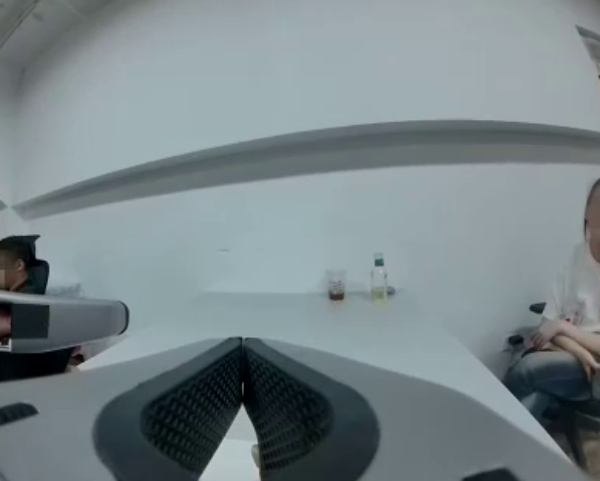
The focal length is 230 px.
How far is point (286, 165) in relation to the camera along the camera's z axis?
109.2cm

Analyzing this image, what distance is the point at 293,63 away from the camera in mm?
912

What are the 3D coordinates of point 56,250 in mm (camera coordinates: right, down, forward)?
(-1941, 121, 1256)

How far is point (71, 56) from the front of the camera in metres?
0.966

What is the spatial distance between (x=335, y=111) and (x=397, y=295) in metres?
0.817

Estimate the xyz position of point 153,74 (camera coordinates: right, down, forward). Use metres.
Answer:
(-0.777, -0.940, 0.950)

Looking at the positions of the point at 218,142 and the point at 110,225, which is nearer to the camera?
the point at 218,142

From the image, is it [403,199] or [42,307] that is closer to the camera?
[42,307]

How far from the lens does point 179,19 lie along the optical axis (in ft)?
2.989

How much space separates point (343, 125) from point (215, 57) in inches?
29.12

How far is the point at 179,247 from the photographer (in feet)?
3.805

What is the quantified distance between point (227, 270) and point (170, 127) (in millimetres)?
800

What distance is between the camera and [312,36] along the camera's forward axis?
895 mm

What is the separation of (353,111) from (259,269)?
83.2 centimetres

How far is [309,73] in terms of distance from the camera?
2.995ft

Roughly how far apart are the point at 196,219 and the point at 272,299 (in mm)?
573

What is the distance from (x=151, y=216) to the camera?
1.160m

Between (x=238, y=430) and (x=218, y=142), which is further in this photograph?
(x=218, y=142)

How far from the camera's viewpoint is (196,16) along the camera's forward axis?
2.971 feet

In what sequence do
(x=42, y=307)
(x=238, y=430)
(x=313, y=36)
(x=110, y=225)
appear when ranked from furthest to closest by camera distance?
(x=110, y=225), (x=313, y=36), (x=238, y=430), (x=42, y=307)

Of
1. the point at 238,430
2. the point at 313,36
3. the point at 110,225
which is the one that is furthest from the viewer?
the point at 110,225

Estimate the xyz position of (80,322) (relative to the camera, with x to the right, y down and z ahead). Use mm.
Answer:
(-119, 50, 92)

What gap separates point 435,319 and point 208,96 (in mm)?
1305
